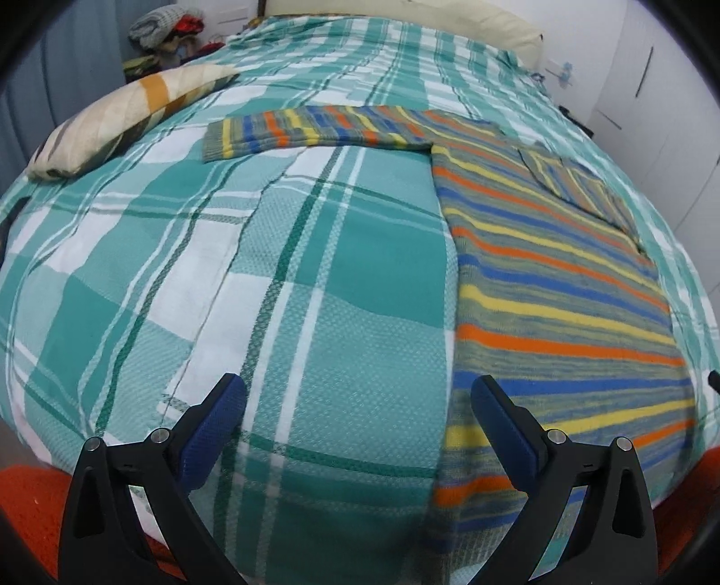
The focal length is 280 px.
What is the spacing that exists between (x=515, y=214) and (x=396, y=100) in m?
0.290

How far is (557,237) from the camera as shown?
213mm

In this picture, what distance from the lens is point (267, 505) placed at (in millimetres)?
91

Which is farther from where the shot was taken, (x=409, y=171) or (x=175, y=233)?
(x=409, y=171)

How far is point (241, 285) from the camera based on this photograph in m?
0.142

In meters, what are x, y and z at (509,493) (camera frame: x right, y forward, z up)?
(0.078, 0.100, -0.100)

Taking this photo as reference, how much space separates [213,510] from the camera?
83mm

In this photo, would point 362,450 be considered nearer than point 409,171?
Yes

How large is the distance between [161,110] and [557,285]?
54.3 cm

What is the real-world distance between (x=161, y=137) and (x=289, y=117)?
0.182 m

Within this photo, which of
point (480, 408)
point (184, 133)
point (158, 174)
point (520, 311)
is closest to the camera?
point (480, 408)

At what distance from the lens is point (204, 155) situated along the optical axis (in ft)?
0.716

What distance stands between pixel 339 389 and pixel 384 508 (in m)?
0.061

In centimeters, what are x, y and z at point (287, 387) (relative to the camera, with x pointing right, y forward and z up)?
(-3.1, 11.7, -4.0)

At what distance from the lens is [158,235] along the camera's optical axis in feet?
0.520

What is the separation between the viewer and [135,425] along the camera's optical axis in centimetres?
9.3

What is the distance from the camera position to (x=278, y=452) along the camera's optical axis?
0.336 ft
